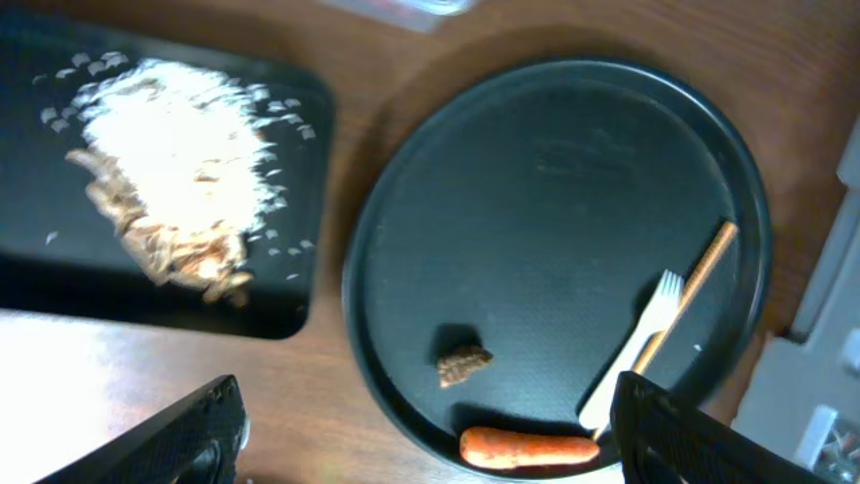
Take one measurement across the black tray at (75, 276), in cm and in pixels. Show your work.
True size ≈ 19.7 cm
Opposite edges: (137, 321), (169, 43)
Size in the image = √((169 − 137)² + (321 − 43)²) = 280 px
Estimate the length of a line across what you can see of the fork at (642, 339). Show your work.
True size ≈ 16.2 cm
Opposite edges: (589, 428), (680, 277)
Size in the image = √((680 − 589)² + (428 − 277)²) = 176 px
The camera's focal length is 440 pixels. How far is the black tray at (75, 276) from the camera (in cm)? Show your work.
Depth = focal length × true size / size in the image = 440 × 19.7 / 280 = 31.0 cm
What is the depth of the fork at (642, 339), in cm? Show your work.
Depth = focal length × true size / size in the image = 440 × 16.2 / 176 = 40.5 cm
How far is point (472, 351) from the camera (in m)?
0.358
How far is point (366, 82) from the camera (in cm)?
31.9
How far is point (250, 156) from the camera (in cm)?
31.5
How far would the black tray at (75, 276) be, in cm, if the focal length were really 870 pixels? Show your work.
Depth = focal length × true size / size in the image = 870 × 19.7 / 280 = 61.2 cm
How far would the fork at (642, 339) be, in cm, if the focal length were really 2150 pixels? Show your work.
Depth = focal length × true size / size in the image = 2150 × 16.2 / 176 = 197.9 cm
